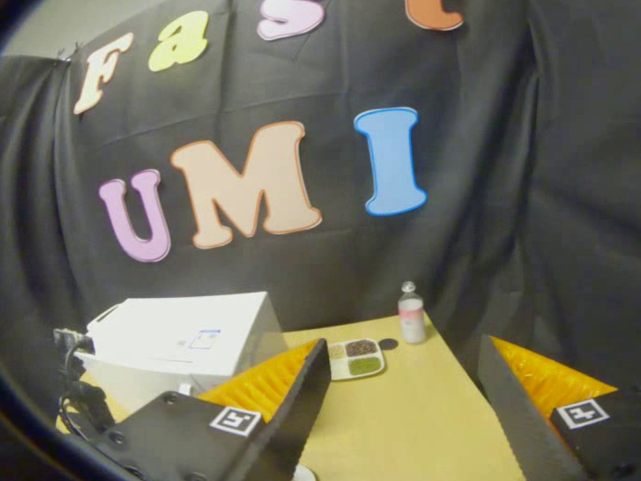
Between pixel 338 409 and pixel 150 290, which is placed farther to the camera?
pixel 150 290

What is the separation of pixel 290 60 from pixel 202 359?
808mm

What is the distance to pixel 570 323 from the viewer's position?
0.596 m

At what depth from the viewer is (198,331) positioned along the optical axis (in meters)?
0.517

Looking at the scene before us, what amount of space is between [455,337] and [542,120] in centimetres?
88.2

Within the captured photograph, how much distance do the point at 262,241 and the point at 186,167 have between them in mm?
327

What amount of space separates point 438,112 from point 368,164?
26.1 cm

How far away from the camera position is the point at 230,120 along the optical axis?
0.728 metres

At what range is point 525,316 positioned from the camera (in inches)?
32.17

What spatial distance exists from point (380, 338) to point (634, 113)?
36.56 inches

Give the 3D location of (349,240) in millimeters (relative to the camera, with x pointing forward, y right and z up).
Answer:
(822, 80, -2)

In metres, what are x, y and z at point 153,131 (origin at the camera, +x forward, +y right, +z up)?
(0.747, -0.536, 0.346)

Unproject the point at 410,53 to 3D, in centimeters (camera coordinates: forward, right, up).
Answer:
(64.4, 21.4, 59.1)

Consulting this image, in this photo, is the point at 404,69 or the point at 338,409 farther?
the point at 404,69

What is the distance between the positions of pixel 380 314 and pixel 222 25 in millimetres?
1143

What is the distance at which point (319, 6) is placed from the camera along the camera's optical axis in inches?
24.35

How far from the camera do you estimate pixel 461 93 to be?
67.6cm

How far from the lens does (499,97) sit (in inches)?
24.82

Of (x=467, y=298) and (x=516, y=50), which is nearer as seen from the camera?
(x=516, y=50)

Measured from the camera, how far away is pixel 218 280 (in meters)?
0.864

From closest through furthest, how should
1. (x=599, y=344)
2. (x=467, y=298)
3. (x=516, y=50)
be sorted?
(x=599, y=344), (x=516, y=50), (x=467, y=298)

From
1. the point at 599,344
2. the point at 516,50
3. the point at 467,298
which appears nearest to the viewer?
the point at 599,344

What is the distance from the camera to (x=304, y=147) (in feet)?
2.445
